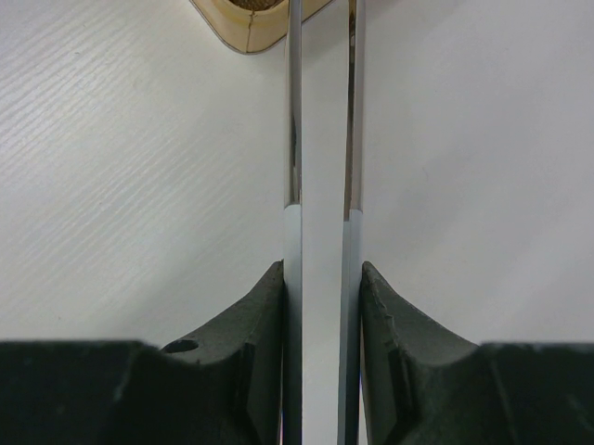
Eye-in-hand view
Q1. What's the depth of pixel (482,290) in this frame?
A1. ~273 millimetres

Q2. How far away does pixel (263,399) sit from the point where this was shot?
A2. ~77 millimetres

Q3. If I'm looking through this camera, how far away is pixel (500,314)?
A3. ~278 millimetres

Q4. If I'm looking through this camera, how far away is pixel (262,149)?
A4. ~237 millimetres

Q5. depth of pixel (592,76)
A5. ~267 millimetres

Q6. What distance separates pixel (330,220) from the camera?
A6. ~248 millimetres

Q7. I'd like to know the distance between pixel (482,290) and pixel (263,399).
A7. ~240 millimetres

